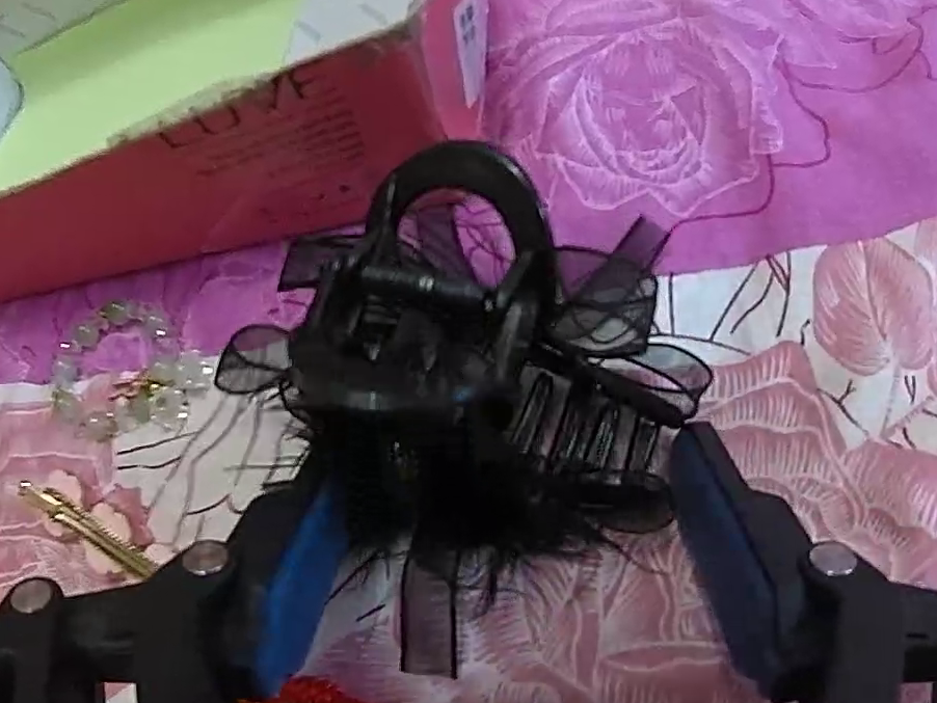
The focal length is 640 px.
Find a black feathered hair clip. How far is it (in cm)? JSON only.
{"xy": [487, 423], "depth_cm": 9.7}
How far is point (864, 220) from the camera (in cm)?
13.2
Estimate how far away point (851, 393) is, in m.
0.111
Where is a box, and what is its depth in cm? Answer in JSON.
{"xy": [233, 33], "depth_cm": 24.0}
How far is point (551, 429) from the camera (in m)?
0.108
